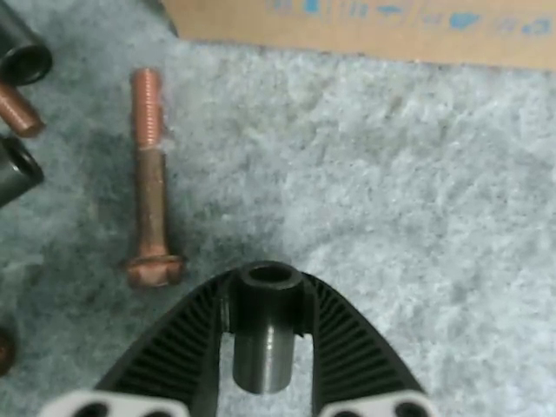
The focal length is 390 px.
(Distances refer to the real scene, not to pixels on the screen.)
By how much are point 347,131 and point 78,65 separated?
0.325ft

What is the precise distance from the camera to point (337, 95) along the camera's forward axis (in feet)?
0.460

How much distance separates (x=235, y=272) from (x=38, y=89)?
9.8cm

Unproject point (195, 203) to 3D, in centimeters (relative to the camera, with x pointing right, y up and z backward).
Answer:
(-3.2, 0.2, -13.5)

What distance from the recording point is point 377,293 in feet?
0.434

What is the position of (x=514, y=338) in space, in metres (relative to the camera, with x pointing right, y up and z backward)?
(0.075, -0.043, -0.131)

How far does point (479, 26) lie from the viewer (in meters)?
0.117

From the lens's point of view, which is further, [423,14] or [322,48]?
[322,48]

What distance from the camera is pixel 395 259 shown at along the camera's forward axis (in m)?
0.133

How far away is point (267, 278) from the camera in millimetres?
116

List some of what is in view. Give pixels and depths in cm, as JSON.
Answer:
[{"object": "bolt", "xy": [152, 186], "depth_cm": 12.9}, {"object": "dark sleeve", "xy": [262, 334], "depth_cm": 10.7}]

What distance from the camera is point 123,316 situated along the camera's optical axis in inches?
5.13

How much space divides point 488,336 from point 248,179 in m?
0.096

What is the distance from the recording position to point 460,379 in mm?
130

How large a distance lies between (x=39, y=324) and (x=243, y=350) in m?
0.072

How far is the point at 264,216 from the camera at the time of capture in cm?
13.5

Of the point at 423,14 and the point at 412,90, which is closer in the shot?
the point at 423,14
